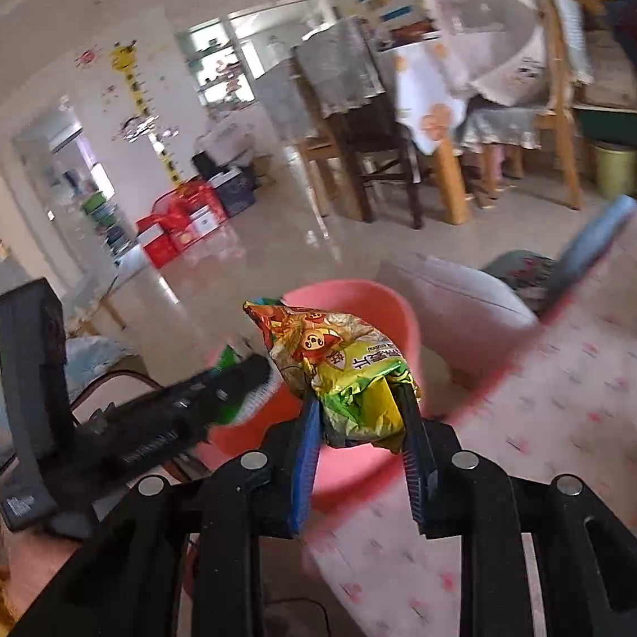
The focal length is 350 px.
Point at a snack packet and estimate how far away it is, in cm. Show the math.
Position in the image: (332, 353)
Opposite edges: (296, 394), (382, 333)
Size in the image = √((382 − 296)² + (394 − 333)²) = 105 px
Physical size ≈ 3.8 cm
Depth = focal length × physical size / size in the image = 350 × 3.8 / 105 = 12.7 cm
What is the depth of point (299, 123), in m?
1.441
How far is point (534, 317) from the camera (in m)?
0.312
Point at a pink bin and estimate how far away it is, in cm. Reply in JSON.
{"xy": [348, 472], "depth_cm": 23.7}
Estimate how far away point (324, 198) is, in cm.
203.6
